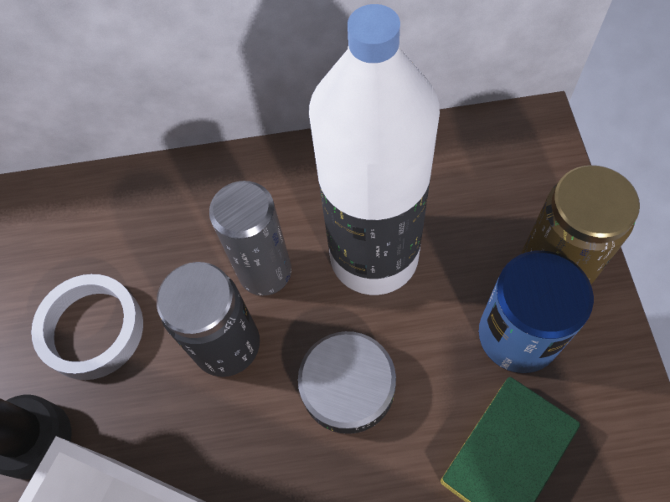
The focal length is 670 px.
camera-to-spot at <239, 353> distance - 57 cm
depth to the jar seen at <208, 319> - 50 cm
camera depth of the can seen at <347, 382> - 57 cm
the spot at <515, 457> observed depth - 55 cm
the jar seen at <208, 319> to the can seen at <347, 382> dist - 14 cm
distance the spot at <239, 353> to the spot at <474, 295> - 23 cm
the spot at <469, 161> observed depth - 70 cm
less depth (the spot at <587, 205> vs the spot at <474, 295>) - the spot at <587, 205>
